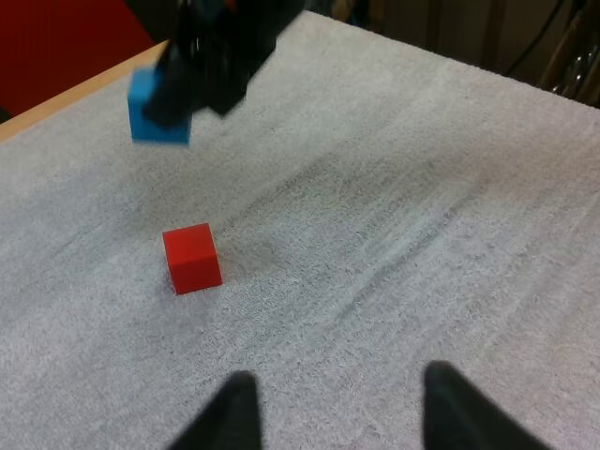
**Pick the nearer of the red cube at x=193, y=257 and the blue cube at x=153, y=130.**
The blue cube

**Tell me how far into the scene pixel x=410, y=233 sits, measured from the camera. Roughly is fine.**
52 cm

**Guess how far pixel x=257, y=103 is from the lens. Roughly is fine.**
68 cm

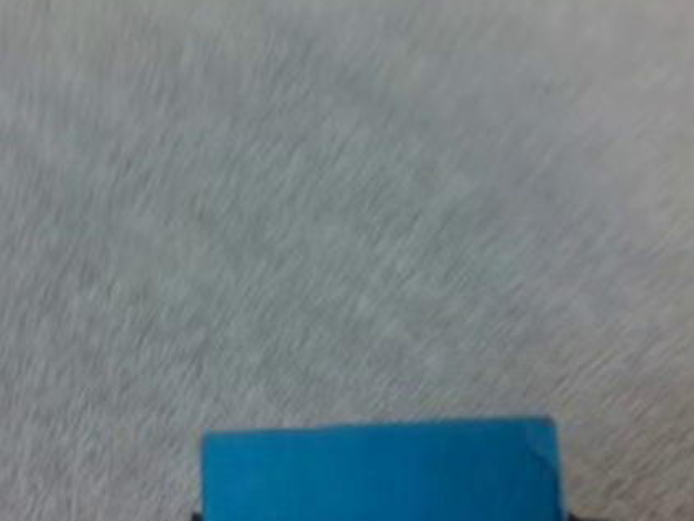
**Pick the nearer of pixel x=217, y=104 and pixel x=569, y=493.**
Pixel x=569, y=493

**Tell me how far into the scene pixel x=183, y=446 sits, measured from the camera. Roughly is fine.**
29 cm

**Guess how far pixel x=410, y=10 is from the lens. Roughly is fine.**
36 cm

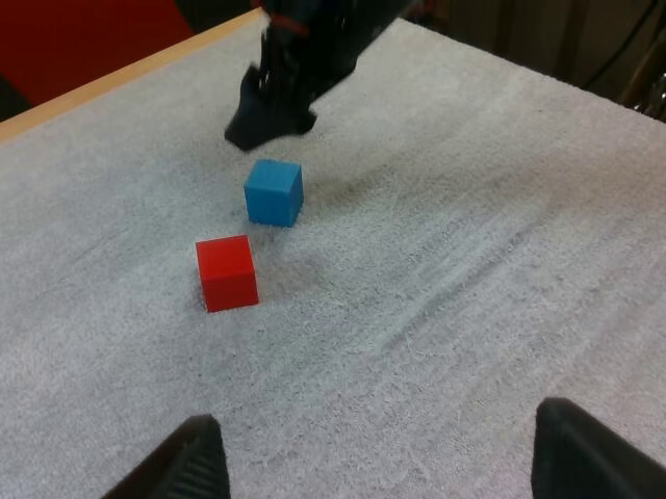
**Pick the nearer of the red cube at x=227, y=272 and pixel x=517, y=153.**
The red cube at x=227, y=272

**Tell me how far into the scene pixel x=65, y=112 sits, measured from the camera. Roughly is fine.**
67 cm

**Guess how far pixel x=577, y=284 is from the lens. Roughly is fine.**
50 cm

